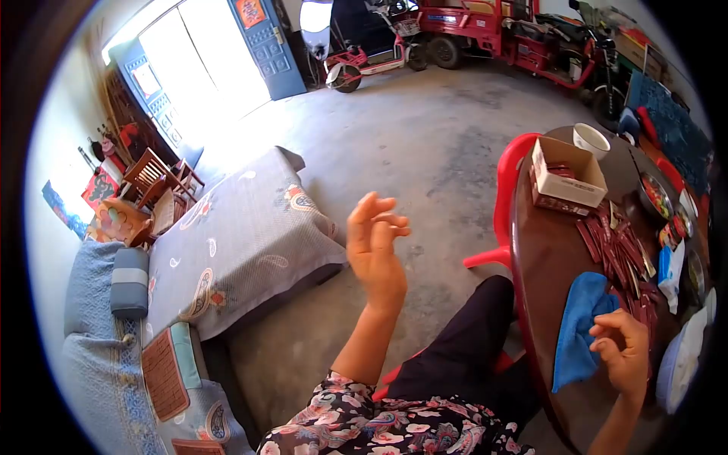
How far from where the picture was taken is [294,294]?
1.164 m

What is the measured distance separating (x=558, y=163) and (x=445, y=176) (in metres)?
0.925

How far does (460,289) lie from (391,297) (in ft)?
2.531

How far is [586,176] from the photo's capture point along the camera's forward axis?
1.258ft

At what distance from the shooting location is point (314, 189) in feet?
4.770

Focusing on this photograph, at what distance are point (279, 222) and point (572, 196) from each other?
0.952 meters

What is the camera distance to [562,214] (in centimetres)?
40.2

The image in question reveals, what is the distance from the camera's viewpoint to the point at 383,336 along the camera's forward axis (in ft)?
0.951

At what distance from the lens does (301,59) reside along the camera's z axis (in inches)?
84.20

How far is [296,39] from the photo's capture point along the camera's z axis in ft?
6.030

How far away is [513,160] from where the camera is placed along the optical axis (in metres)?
0.562

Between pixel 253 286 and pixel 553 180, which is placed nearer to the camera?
pixel 553 180

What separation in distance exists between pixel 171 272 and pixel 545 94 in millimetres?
3533

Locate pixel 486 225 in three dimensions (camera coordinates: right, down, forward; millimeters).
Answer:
(578, -26, 1086)

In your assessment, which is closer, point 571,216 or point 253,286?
point 571,216

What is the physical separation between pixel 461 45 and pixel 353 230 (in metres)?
2.751

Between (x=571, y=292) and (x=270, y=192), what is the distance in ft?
3.700

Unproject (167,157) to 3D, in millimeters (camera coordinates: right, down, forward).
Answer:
(-2242, -799, 1674)

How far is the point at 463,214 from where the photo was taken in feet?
3.763

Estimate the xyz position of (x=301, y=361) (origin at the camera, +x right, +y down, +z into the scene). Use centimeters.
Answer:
(-33.8, 61.8, 92.8)
